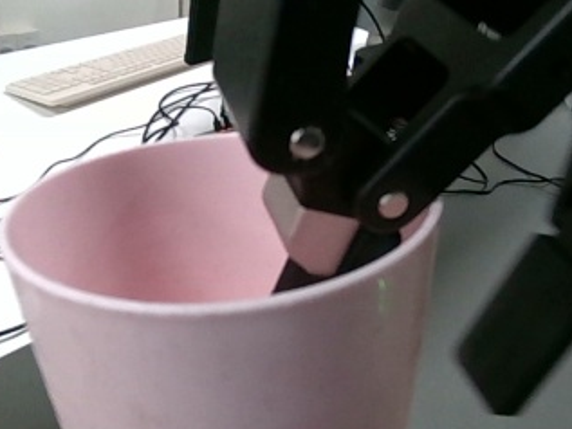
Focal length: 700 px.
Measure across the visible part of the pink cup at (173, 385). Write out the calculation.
Real size: about 5.9 cm
Endpoints: (39, 362), (405, 425)
Apparent size = sqrt((405 - 39)^2 + (425 - 362)^2) = 371 px
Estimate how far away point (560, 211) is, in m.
0.155
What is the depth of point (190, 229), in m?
0.146
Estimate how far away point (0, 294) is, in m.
0.741
